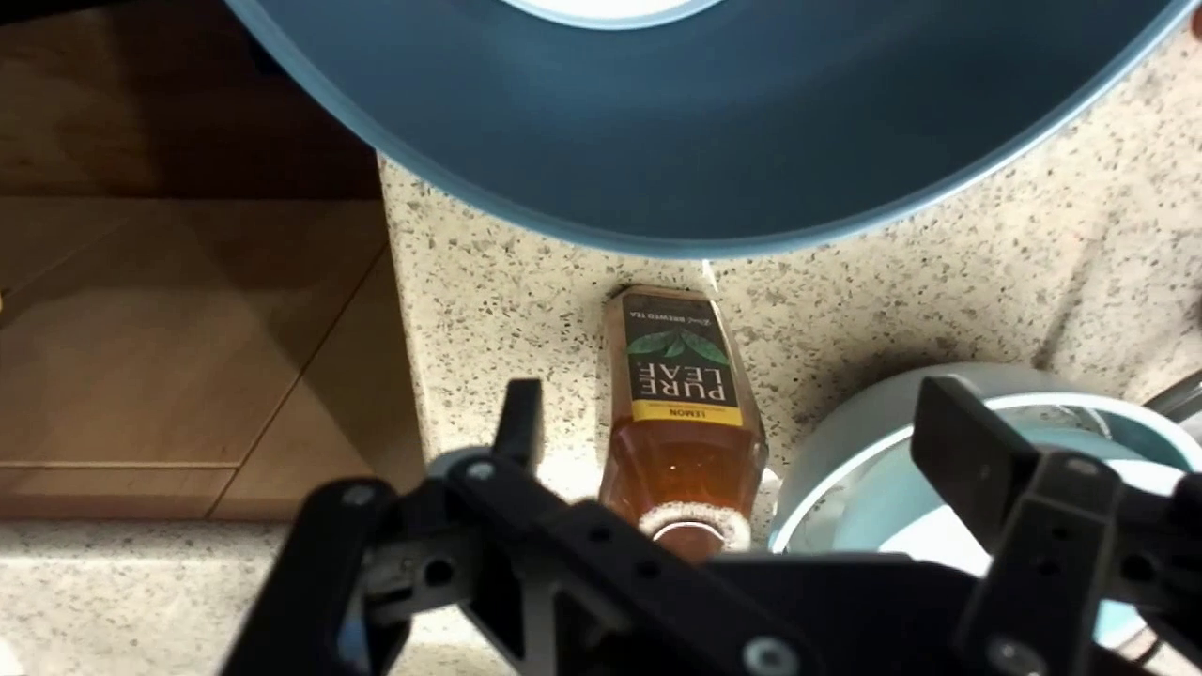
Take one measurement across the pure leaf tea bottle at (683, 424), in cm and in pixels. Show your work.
True size ≈ 5.8 cm
Endpoints: (612, 422), (760, 427)
Apparent size = √((760 − 612)² + (427 − 422)²) = 148 px
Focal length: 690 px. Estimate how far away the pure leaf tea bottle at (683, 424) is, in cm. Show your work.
Depth = focal length × true size / apparent size = 690 × 5.8 / 148 = 27.0 cm
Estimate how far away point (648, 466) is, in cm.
25.4
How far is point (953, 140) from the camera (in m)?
0.215
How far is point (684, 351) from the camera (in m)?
0.308
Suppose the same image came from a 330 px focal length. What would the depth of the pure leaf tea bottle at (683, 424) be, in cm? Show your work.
Depth = focal length × true size / apparent size = 330 × 5.8 / 148 = 12.9 cm
